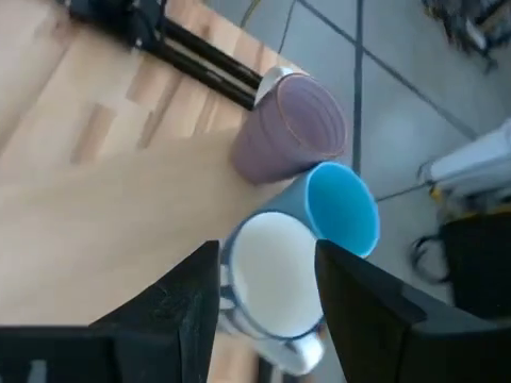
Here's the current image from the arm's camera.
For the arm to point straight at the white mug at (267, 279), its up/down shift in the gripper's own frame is 7 cm down.
